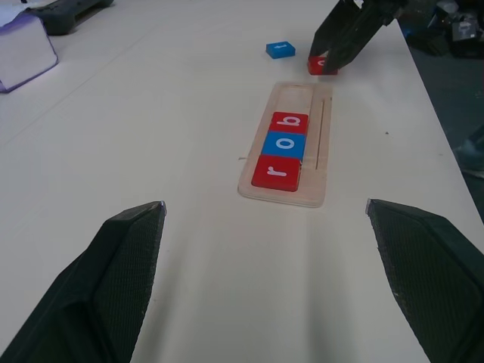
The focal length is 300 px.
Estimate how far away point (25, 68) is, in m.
0.34
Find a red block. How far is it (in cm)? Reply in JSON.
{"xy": [276, 172], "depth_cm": 20.5}
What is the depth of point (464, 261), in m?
0.06
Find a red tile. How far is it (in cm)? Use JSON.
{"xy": [314, 62], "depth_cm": 31.4}
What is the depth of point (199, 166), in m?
0.22
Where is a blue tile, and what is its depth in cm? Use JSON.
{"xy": [280, 144], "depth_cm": 22.8}
